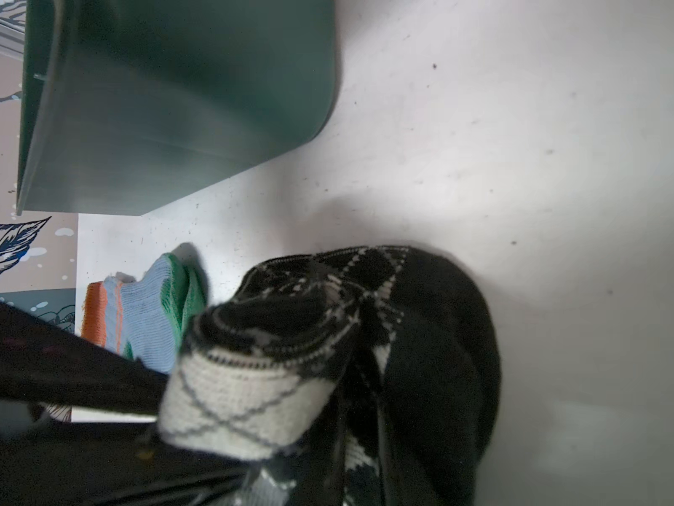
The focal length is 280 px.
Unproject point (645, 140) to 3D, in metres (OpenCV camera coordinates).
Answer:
(0.068, -0.023, 0.056)

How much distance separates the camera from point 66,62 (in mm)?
69

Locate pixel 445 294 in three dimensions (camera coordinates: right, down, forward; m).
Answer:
(0.033, 0.011, 0.082)

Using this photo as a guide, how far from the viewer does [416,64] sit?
0.307 feet

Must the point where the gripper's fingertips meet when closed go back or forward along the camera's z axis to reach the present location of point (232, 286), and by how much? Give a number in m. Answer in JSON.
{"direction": "forward", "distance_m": 0.087}

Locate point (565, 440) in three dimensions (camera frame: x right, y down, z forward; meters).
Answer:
(0.058, 0.045, 0.067)

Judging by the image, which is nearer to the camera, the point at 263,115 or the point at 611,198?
the point at 611,198

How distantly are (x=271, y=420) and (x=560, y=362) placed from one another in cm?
7.2

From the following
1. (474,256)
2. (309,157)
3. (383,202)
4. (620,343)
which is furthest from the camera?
(309,157)

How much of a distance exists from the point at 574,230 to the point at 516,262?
15 mm

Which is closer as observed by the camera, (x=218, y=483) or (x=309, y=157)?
(x=218, y=483)

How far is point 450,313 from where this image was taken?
0.262ft

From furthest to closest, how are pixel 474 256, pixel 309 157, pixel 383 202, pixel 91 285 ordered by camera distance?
pixel 91 285
pixel 309 157
pixel 383 202
pixel 474 256

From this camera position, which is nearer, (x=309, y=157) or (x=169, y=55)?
(x=169, y=55)

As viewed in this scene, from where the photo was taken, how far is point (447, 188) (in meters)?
0.087

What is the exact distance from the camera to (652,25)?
5.5cm

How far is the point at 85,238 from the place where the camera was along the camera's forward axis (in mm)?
555

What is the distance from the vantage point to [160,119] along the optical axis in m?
0.099

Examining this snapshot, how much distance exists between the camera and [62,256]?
2.165 feet

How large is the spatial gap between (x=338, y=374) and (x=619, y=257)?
2.81 inches

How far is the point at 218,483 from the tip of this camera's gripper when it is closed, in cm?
4.2

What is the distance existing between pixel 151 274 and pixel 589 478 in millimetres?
289

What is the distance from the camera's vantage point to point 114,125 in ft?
0.326

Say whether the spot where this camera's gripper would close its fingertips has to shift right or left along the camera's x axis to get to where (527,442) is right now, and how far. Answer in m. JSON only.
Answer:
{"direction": "right", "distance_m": 0.045}

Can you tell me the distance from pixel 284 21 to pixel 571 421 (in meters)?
0.135

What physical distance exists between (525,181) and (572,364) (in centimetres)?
4.5

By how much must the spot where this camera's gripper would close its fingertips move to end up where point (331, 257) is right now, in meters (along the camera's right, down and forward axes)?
(-0.009, -0.048, 0.017)
